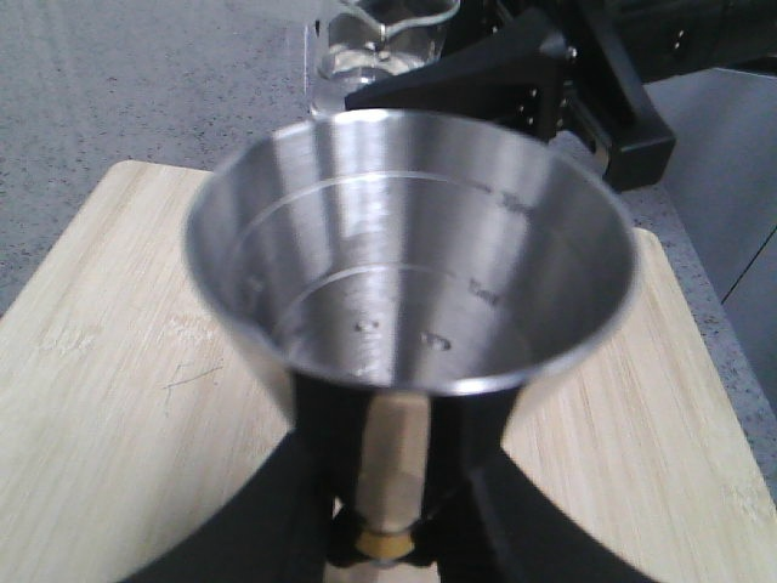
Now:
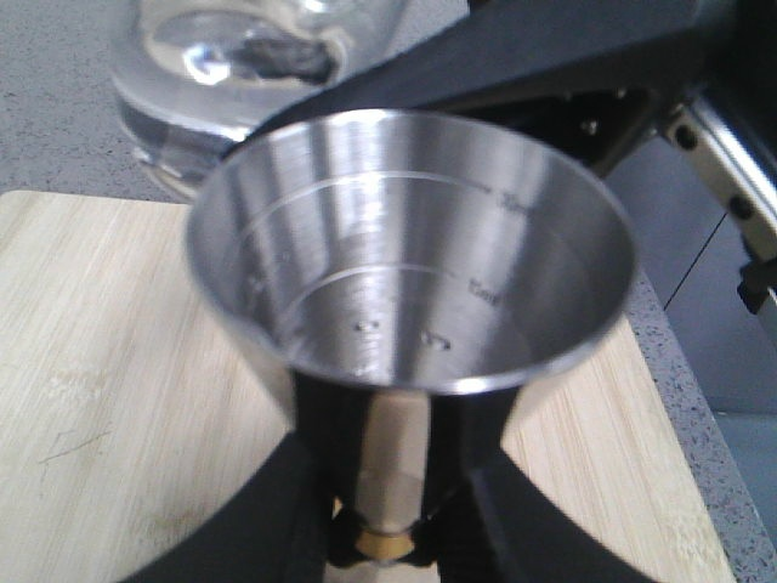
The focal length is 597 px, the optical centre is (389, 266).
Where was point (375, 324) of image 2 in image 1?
moved
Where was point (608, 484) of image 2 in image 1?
[669, 445]
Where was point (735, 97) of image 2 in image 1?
out of view
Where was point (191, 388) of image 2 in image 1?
hidden
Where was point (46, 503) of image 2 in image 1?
[171, 421]
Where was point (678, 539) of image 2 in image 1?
[734, 497]
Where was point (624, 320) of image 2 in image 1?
[684, 304]
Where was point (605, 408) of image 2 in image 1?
[665, 380]
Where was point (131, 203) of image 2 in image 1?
hidden
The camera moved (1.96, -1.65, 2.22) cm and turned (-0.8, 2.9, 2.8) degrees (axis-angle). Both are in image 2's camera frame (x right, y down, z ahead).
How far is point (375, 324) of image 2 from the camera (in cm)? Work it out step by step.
Same point in image 1: it moved, so can't triangulate
Estimated depth ≈ 11.1 cm
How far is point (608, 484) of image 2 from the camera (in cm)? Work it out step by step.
Same point in image 1: (669, 445)
Lens distortion: small
With the camera's turn undone = (669, 445) rotated by (0.8, -2.9, -2.8) degrees = (640, 419)
Disparity in y = 419 - 484 = -65 px
Pixels from centre = 419 - 266 = 153 px
Depth = (focal length * move down - pixels from centre * move ahead) / disparity = (597 * (-1.65) - 153 * 2.22) / (-65) = (-985.05 - 339.66) / (-65) = -1324.71 / (-65) = 20.4 cm
